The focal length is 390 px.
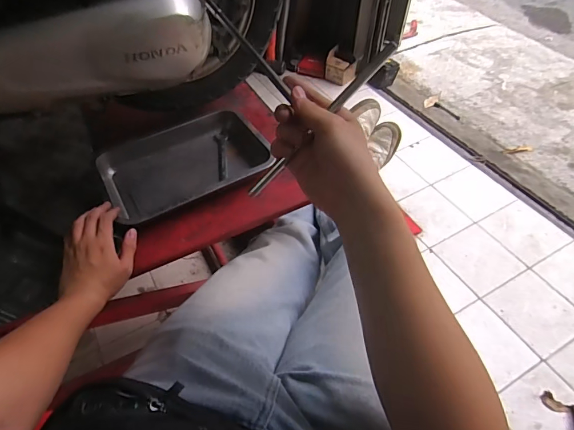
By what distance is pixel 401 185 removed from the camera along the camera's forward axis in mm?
1401

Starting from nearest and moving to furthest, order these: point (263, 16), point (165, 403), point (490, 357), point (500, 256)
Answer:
point (165, 403) < point (263, 16) < point (490, 357) < point (500, 256)

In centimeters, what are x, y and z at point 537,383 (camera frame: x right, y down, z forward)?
(61.6, 41.9, 100.7)

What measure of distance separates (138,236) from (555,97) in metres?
2.13

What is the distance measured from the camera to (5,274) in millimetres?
575

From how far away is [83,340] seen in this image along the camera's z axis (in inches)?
40.32

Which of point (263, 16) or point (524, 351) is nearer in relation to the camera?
point (263, 16)

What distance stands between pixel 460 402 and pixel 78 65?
21.95 inches

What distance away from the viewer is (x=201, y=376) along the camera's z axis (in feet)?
1.38

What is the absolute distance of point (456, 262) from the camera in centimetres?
123.5

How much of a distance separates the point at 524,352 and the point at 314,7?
5.231ft

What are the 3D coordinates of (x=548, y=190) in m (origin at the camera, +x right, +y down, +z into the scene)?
(0.968, -0.092, 1.519)

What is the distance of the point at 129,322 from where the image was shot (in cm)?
110.1

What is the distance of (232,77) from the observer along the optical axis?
78.4cm

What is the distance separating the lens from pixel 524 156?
165.5 cm

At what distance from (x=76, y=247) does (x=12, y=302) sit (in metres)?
0.13

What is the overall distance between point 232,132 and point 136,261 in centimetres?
35.6

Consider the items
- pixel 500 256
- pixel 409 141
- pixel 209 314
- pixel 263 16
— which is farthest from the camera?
pixel 409 141

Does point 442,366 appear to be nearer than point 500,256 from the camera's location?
Yes

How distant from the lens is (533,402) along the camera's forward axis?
97.9 centimetres

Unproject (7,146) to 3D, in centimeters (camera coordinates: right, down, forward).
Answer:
(-59.0, -14.4, 76.9)

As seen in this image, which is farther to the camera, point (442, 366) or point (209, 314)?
point (209, 314)

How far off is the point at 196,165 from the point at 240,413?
478 mm
